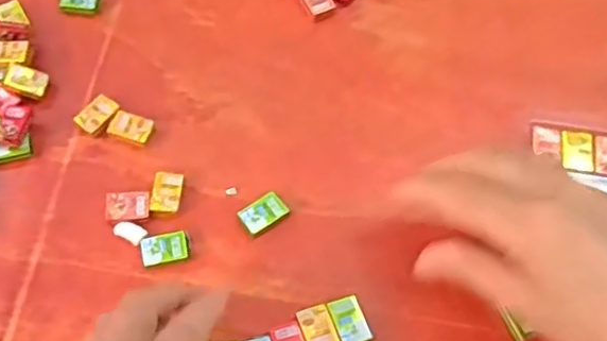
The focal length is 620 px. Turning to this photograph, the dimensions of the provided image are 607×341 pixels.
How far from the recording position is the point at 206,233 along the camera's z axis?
1.148 ft

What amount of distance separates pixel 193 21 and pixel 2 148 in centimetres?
15.0

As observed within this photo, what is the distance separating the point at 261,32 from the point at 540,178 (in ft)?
0.676

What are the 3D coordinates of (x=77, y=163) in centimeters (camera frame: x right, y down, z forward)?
(-13.7, -0.5, 36.1)

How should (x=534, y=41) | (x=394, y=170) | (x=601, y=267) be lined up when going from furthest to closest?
(x=534, y=41) → (x=394, y=170) → (x=601, y=267)

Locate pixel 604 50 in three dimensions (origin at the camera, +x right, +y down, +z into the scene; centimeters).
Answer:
(18.9, -7.6, 42.5)

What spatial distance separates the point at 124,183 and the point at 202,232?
0.184 ft

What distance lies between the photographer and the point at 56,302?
32.6 cm

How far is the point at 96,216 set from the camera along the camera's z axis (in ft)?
1.145

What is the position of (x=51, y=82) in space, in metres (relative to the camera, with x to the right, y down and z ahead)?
(-0.162, -0.057, 0.381)

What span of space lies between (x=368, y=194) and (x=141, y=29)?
187 mm

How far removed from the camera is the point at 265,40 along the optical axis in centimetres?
40.8

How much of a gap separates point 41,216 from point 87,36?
0.128 metres

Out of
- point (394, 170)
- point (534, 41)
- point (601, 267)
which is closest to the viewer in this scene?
point (601, 267)

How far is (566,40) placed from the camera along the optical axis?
0.426 metres

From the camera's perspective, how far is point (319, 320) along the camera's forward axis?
1.077ft

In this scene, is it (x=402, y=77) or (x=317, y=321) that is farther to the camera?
(x=402, y=77)

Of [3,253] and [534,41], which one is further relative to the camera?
[534,41]

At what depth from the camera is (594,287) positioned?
0.850 feet

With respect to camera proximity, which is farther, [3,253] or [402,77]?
[402,77]

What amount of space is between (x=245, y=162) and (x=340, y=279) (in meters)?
0.091

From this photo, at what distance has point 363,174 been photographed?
0.371 meters

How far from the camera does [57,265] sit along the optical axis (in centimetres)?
33.6
